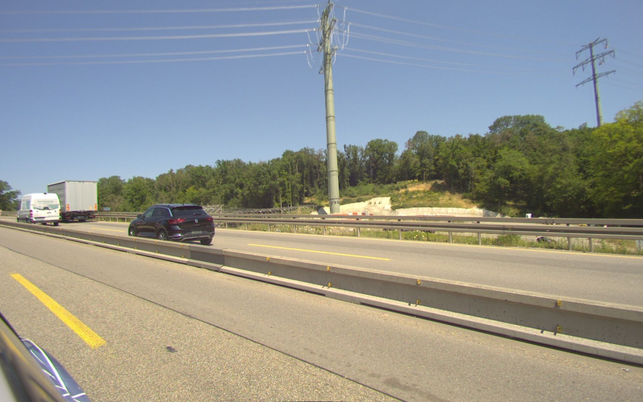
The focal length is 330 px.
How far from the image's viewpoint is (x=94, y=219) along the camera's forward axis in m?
31.8

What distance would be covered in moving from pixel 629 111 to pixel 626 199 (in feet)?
58.2

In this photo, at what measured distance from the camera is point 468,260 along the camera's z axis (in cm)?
798

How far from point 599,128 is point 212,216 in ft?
281

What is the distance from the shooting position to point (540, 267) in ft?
23.8

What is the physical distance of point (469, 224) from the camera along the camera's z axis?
1134 cm

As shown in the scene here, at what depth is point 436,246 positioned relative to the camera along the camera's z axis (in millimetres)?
10736

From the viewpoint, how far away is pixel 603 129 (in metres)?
68.3

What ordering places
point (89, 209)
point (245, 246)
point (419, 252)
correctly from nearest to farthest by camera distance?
point (419, 252)
point (245, 246)
point (89, 209)

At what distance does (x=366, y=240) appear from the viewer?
12768 mm

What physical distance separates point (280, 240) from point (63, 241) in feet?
33.8

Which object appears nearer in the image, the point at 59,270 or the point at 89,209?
the point at 59,270

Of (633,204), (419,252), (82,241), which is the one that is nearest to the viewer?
(419,252)

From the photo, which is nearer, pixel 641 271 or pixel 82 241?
pixel 641 271

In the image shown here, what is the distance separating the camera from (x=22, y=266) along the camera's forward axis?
8.71 meters

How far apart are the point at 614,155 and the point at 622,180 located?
5.36 m

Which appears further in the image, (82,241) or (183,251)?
(82,241)

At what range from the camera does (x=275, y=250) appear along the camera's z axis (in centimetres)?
1080

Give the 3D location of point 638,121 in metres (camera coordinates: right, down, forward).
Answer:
(68.36, -16.11, 71.02)

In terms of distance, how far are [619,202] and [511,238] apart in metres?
90.2

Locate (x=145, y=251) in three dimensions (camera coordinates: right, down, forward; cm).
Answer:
(-514, 150, 1007)

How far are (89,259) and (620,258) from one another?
14.0m

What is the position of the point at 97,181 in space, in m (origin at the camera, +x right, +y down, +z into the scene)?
(-20.65, -1.69, 31.46)
